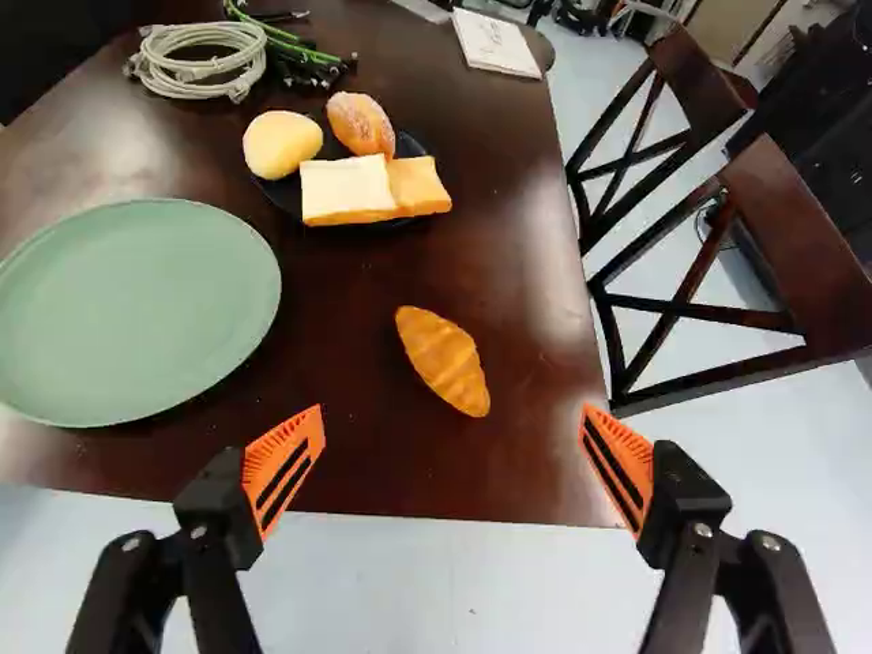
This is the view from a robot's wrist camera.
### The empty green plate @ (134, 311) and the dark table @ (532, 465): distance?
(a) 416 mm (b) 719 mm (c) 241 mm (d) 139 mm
(a) 416 mm

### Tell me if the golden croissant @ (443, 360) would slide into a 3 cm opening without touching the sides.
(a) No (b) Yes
(a) No

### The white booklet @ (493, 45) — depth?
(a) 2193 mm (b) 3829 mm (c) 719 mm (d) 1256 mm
(c) 719 mm

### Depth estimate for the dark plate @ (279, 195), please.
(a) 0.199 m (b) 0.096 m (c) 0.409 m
(c) 0.409 m

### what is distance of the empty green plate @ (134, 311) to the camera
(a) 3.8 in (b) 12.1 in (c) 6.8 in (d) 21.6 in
(b) 12.1 in

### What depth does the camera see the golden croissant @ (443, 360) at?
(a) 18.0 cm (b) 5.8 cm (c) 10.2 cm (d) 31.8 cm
(d) 31.8 cm

